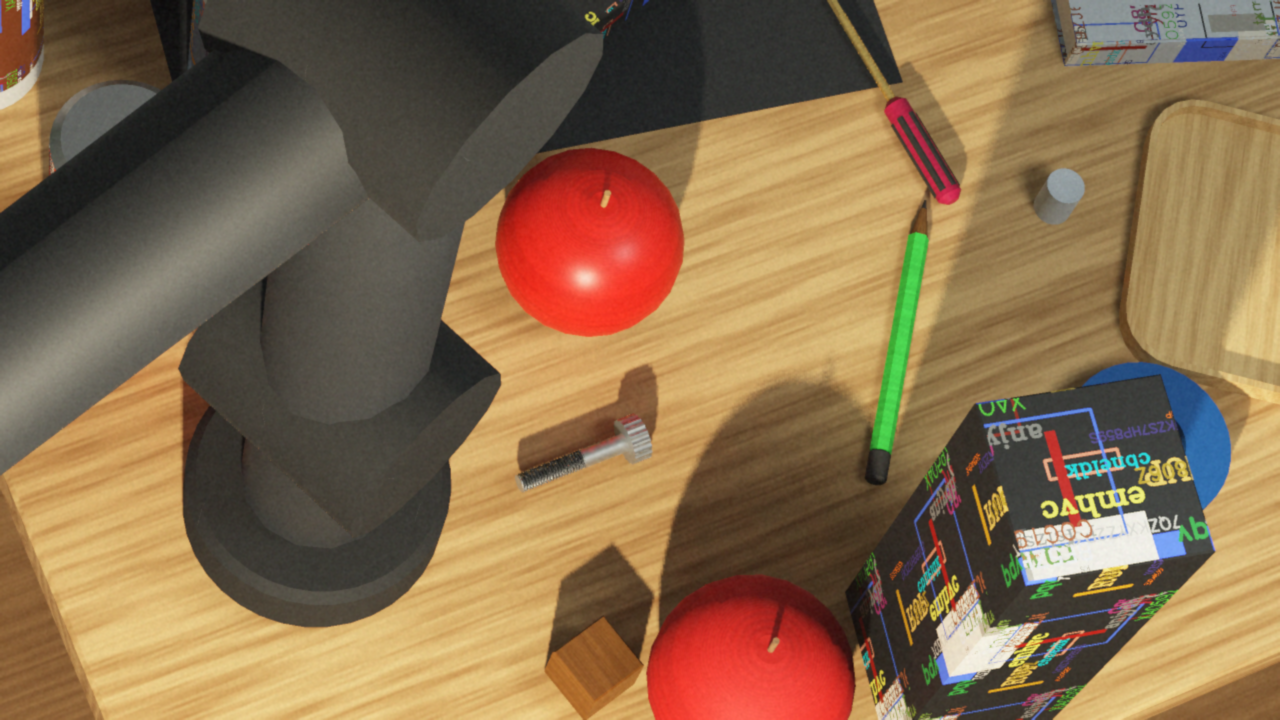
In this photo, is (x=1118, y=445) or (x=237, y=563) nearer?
(x=1118, y=445)

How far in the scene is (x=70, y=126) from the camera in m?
1.175

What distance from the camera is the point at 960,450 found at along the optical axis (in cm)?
113.9

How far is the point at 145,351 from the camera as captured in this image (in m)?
0.920

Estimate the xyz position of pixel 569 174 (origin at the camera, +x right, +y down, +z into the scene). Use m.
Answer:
(-0.028, -0.073, 1.278)

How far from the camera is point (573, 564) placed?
1284 mm

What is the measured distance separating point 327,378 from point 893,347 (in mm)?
331

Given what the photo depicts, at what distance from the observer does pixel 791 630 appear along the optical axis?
47.67 inches

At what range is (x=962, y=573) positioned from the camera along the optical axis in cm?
115.6

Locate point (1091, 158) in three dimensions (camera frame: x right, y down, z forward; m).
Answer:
(0.195, -0.087, 1.398)

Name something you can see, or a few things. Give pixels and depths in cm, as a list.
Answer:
- bolt (622, 443): 129.4 cm
- pencil (898, 352): 133.6 cm

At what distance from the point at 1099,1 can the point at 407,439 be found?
0.445 m

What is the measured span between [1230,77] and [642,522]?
346 millimetres

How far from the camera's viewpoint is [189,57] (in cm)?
131.4

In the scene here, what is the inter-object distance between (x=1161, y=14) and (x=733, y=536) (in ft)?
1.019

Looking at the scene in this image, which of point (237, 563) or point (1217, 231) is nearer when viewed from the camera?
point (237, 563)

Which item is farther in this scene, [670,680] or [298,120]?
[670,680]

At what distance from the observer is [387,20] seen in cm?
88.3
